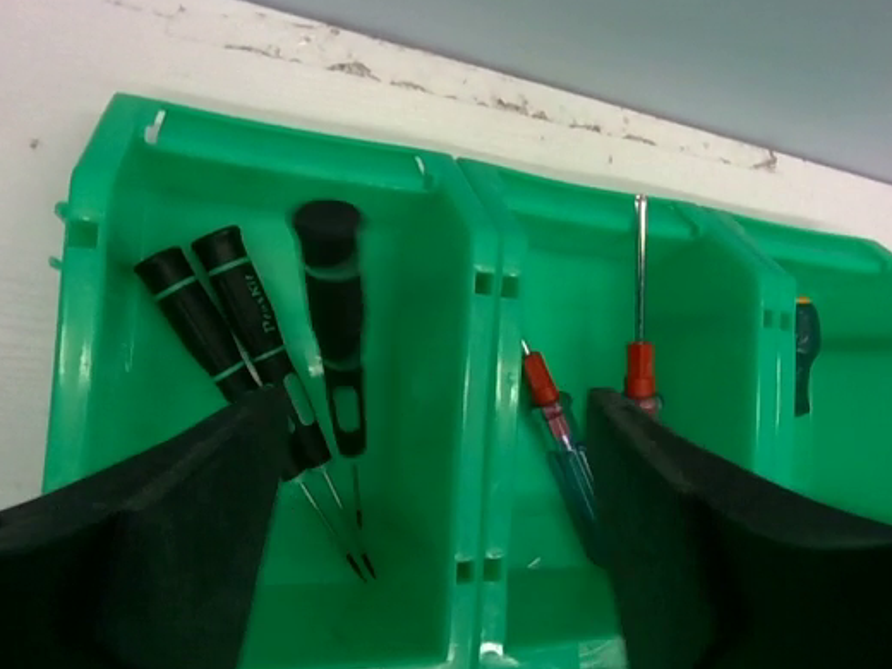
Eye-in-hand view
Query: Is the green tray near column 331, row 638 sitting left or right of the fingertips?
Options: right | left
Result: left
